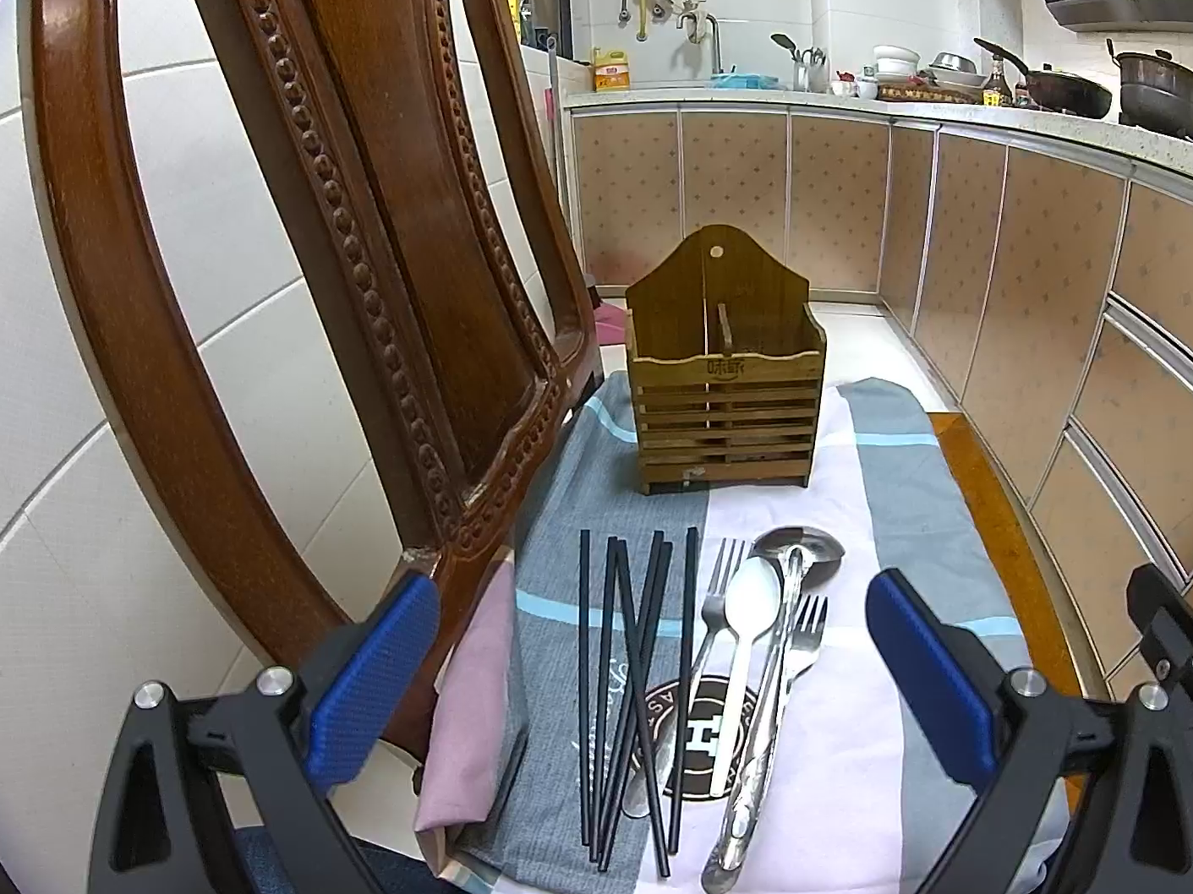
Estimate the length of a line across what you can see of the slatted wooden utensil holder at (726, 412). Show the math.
Actual size ≈ 19.8 cm
Edges: (720, 224), (733, 484)
Size in the image = √((733 - 720)² + (484 - 224)²) = 260 px
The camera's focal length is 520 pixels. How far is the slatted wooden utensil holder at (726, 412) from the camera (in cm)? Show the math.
Distance = focal length · actual size / size in the image = 520 · 19.8 / 260 = 39.6 cm
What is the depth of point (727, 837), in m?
0.17
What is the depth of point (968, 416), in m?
1.13
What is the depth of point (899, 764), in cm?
20.0
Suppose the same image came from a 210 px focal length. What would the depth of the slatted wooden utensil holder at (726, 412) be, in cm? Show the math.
Distance = focal length · actual size / size in the image = 210 · 19.8 / 260 = 16.0 cm
